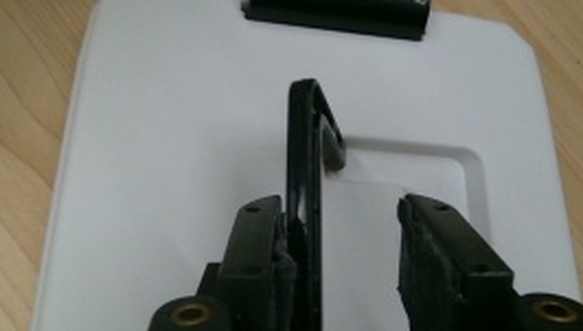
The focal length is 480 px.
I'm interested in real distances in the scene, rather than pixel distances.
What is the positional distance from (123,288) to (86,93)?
0.07 meters

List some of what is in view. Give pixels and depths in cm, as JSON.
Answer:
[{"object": "lid", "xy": [169, 104], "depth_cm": 16.0}, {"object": "thin black handle", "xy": [310, 158], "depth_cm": 9.9}]

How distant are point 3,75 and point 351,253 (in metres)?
0.14

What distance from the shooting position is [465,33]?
19.3cm

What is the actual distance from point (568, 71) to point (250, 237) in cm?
21.2

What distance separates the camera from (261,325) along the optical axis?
0.238 ft

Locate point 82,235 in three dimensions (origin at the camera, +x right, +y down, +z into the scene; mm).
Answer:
(-61, 21, 139)

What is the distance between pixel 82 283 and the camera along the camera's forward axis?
13.4cm

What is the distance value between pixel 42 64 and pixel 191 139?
0.252 feet

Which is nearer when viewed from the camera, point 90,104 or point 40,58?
point 90,104

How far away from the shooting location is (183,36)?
17.0 centimetres

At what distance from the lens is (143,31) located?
0.552ft

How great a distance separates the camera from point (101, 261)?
0.450 ft

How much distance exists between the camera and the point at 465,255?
0.08 m

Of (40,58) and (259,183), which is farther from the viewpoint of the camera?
(40,58)

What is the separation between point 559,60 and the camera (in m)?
0.23

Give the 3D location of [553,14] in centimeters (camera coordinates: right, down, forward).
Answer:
(13.3, -7.6, 24.4)

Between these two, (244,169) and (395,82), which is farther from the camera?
(395,82)
